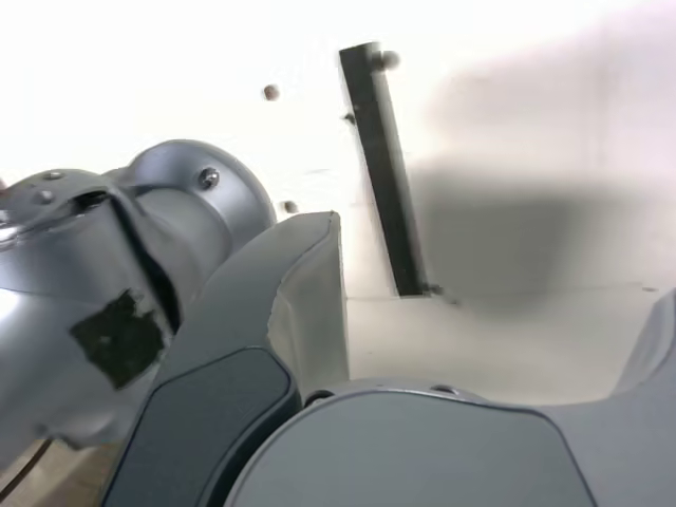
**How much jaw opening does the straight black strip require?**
1.9 cm

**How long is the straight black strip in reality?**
14.7 cm

